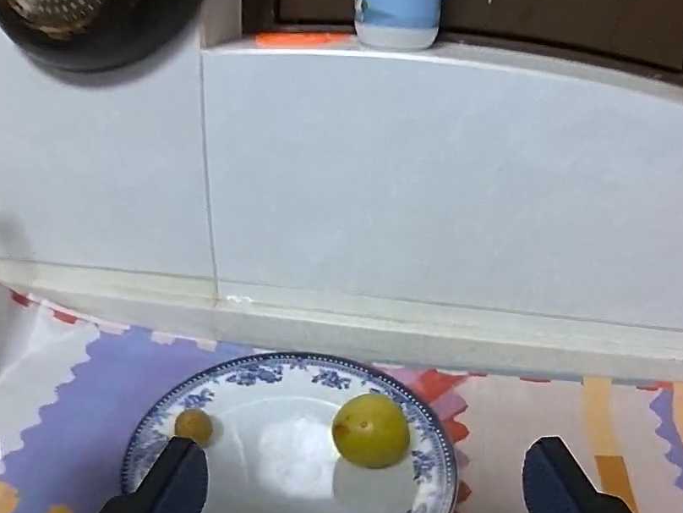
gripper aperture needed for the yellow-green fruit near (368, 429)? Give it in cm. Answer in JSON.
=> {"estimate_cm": 4.7}
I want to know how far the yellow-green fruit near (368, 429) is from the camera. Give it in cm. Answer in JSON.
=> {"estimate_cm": 31.3}
